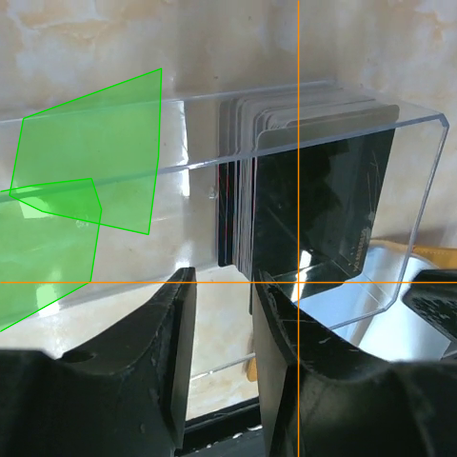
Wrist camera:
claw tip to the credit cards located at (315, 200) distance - 5.3 cm.
